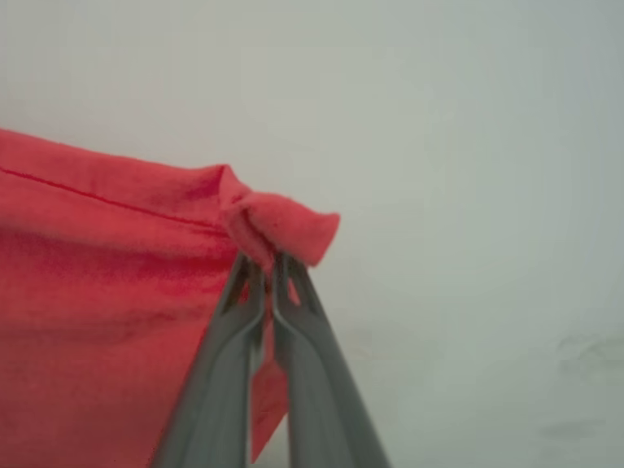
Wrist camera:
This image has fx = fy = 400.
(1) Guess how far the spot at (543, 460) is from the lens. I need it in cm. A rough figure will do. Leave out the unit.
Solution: 36
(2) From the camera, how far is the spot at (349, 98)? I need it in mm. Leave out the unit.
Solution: 230
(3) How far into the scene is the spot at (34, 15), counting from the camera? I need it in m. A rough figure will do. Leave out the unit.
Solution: 0.20
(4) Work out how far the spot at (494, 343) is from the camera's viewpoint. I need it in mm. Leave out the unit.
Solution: 306
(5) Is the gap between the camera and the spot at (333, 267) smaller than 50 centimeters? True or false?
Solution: true
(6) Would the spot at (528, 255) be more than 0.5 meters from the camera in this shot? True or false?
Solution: false
